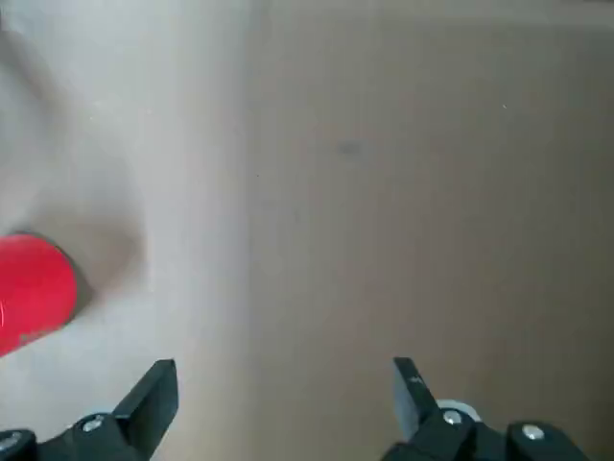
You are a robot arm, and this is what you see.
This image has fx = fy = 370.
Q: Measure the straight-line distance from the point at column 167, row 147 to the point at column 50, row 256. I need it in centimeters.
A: Approximately 26.5 centimeters.
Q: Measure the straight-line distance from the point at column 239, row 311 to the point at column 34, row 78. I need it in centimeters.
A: Approximately 53.2 centimeters.
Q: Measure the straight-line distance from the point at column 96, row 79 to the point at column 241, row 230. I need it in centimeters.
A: Approximately 35.6 centimeters.
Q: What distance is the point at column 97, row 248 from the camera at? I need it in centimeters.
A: Approximately 65.2 centimeters.
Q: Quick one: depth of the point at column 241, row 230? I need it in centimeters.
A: Approximately 65.0 centimeters.
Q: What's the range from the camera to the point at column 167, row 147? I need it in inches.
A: Approximately 25.1 inches.
